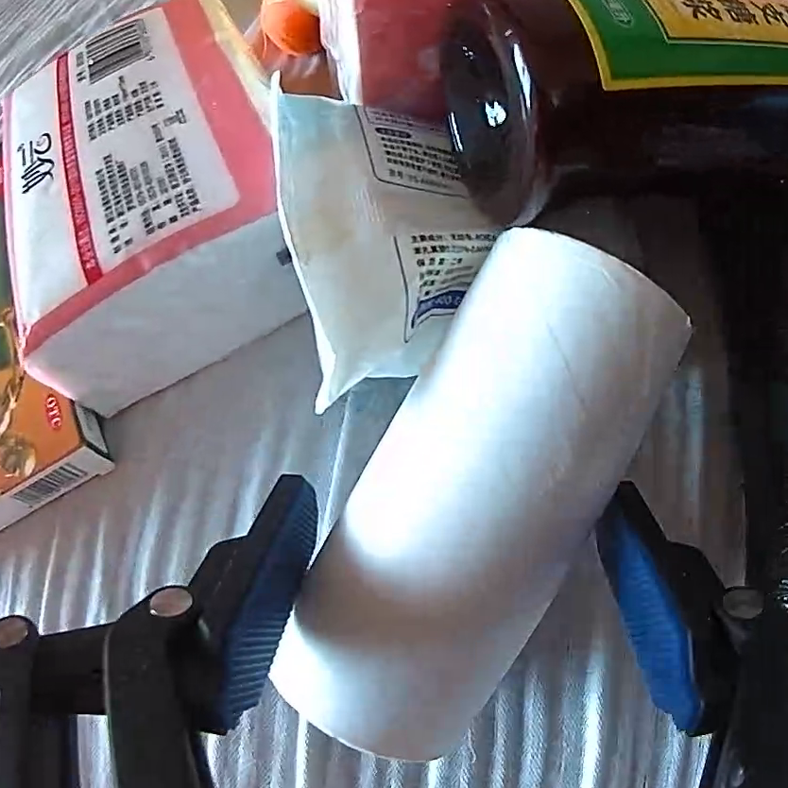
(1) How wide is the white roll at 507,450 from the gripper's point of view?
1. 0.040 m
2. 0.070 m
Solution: 1. 0.040 m
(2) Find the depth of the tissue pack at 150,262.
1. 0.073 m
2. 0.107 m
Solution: 2. 0.107 m
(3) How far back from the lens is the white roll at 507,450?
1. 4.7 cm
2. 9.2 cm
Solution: 2. 9.2 cm
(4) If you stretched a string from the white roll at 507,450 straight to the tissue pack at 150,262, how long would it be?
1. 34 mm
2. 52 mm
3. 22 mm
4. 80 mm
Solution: 4. 80 mm
